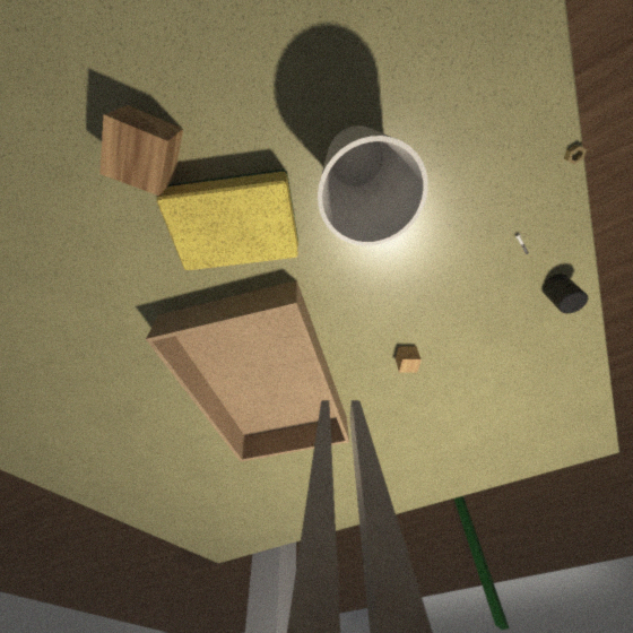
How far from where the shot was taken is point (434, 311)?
0.41 meters

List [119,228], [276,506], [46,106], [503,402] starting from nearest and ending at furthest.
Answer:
[46,106]
[119,228]
[503,402]
[276,506]

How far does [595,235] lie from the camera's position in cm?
120.1

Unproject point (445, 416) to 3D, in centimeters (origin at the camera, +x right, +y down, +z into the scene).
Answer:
(19.5, 15.1, 53.8)

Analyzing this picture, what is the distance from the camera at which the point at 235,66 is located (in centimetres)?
26.3

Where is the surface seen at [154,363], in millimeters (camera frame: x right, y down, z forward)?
(-205, 59, 450)

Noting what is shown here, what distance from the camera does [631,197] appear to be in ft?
3.68

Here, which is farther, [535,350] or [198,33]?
[535,350]

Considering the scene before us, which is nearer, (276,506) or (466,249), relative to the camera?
(466,249)

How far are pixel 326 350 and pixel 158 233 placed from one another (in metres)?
0.23

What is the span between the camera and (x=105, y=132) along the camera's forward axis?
250 millimetres

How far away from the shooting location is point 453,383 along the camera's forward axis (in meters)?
0.49

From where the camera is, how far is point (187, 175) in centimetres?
31.0

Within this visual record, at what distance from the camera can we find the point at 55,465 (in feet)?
1.93

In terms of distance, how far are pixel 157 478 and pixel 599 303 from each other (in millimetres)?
709

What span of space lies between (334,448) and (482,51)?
1.734 ft
